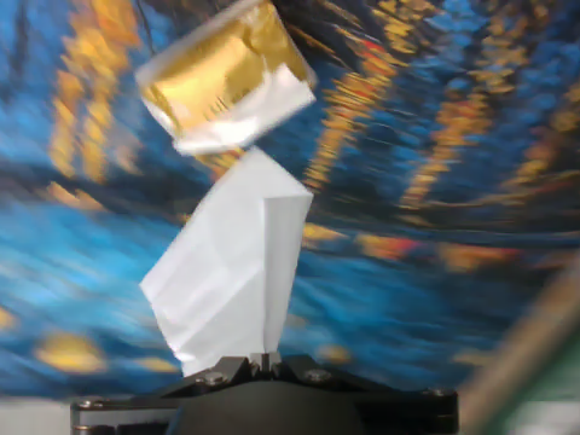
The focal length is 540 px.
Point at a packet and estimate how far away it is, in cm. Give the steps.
Position in the image: (228, 82)
Edges: (163, 125), (291, 40)
Span in pixels = √((291 − 163)² + (125 − 40)²) = 154 px
Physical span ≈ 13.4 cm
Distance = focal length × physical span / span in pixels = 540 × 13.4 / 154 = 47.0 cm
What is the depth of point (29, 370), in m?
0.721
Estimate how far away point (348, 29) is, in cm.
51.7
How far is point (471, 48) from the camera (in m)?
0.564
